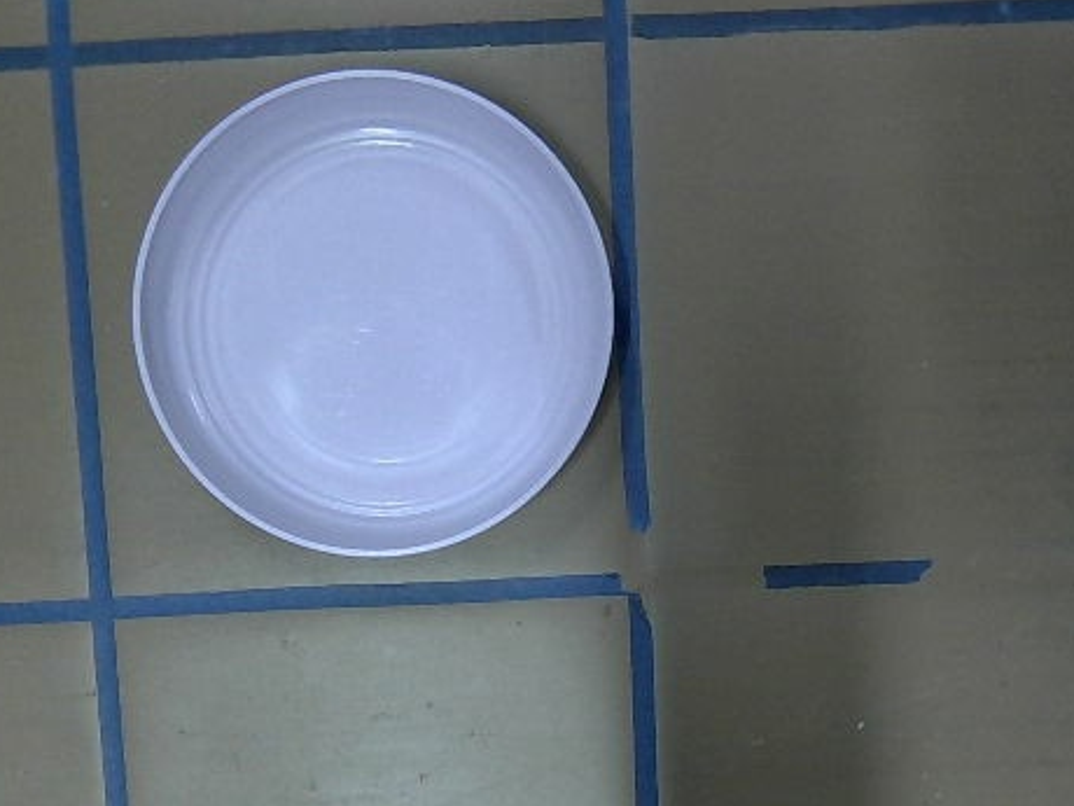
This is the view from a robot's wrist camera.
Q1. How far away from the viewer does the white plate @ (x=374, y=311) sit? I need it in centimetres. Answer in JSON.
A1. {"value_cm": 46.9}

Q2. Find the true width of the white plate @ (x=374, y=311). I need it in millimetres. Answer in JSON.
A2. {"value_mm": 200}

